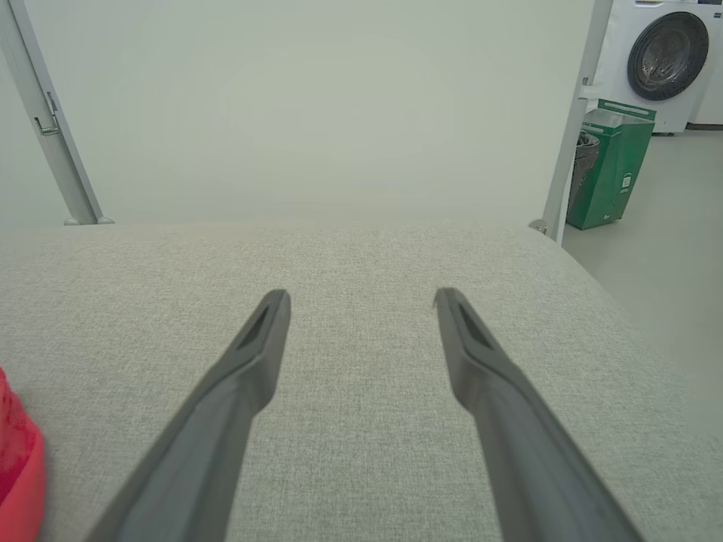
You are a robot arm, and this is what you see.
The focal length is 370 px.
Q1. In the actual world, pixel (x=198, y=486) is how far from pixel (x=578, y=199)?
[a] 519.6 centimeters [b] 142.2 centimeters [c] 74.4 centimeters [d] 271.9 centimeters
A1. b

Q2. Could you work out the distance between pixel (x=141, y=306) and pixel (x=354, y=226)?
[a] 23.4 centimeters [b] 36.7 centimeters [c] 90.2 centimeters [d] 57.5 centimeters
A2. a

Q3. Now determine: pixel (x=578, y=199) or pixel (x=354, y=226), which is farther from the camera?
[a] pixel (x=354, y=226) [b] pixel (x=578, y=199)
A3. b

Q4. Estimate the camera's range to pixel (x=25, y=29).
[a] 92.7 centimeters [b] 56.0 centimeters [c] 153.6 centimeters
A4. b

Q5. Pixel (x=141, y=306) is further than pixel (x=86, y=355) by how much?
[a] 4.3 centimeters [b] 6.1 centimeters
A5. a

